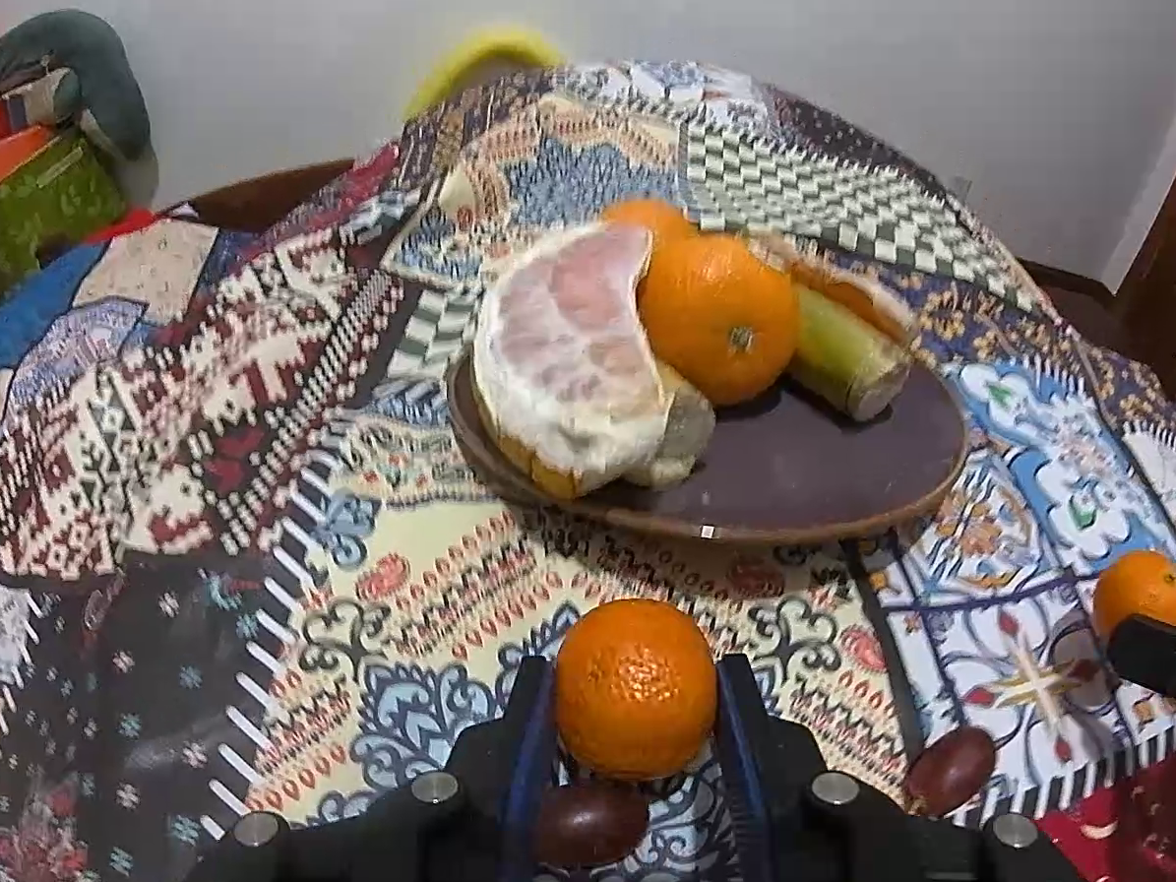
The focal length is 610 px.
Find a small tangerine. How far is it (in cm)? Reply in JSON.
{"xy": [637, 686], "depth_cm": 10.6}
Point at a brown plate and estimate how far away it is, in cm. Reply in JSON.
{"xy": [832, 468], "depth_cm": 20.4}
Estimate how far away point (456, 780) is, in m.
0.08
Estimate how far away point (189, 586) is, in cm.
13.8
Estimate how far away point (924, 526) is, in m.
0.19
